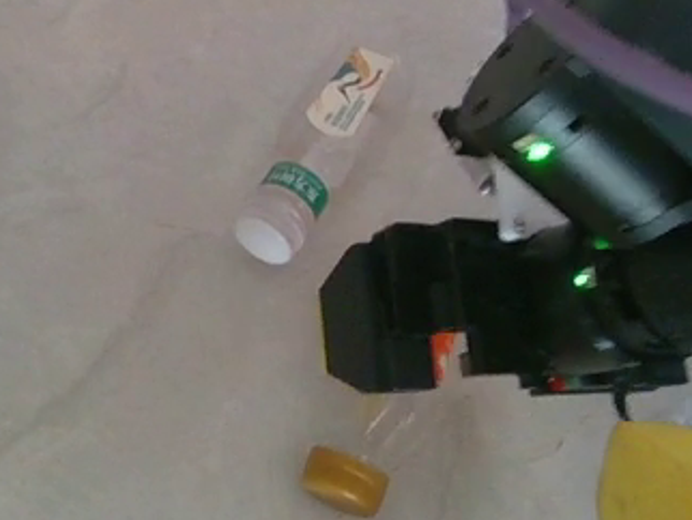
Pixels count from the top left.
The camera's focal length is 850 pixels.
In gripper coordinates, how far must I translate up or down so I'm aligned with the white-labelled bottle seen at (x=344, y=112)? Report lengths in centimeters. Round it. 13 centimeters down
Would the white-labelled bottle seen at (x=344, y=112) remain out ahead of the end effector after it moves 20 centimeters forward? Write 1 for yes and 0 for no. 1
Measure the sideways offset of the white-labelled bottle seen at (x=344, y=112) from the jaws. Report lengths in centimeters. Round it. 6 centimeters right
